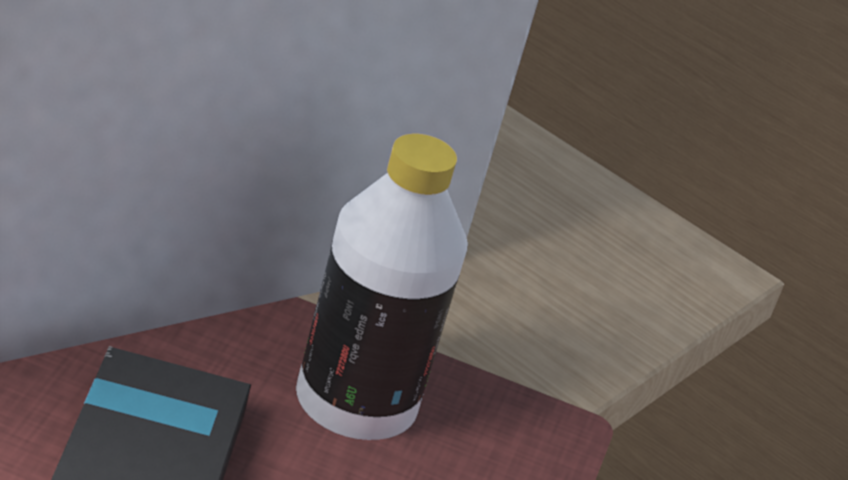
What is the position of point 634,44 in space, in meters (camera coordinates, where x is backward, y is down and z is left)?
(-2.874, -0.283, -0.305)

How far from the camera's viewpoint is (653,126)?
8.861 feet

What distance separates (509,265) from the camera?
111.4cm

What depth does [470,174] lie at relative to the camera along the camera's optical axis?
106.5cm

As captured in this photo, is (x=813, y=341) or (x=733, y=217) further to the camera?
(x=733, y=217)

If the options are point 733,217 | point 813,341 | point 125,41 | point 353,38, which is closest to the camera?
point 125,41

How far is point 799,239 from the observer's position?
2.557 m

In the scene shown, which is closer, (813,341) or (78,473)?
(78,473)

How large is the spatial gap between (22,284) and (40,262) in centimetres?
1.4

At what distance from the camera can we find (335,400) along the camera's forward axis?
959 mm

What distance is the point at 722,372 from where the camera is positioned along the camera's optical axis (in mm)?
2292

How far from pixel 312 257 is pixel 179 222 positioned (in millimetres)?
95

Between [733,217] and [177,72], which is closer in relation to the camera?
[177,72]

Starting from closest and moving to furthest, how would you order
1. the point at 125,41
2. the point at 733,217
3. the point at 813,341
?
the point at 125,41
the point at 813,341
the point at 733,217

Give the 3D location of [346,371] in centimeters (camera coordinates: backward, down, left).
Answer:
(-94.7, 6.3, 3.7)

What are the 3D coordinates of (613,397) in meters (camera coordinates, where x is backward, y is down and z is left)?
(-1.041, 0.083, -0.099)

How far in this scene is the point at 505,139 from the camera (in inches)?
48.01

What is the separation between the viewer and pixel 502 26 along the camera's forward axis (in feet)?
3.303

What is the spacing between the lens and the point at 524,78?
272.5 cm

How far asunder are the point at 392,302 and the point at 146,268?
0.434 feet

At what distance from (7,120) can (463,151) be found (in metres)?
0.274

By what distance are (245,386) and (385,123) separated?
15.4cm

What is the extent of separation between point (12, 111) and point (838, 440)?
5.075ft
